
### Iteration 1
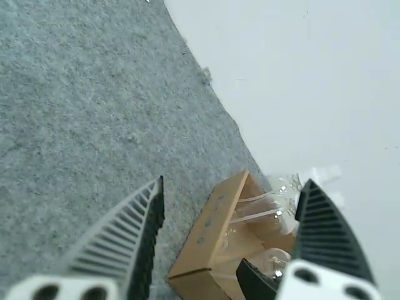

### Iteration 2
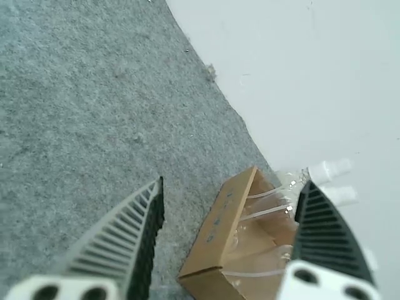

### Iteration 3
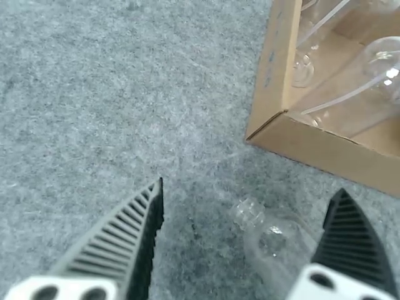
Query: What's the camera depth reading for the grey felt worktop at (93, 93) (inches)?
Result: 7.2
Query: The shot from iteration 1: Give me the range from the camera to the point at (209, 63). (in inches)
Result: 20.5
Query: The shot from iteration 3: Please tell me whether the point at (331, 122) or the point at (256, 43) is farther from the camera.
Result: point at (256, 43)
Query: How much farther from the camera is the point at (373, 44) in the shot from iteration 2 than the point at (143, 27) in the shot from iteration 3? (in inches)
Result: 6.9
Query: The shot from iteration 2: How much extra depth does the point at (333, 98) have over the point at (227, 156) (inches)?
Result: 2.8
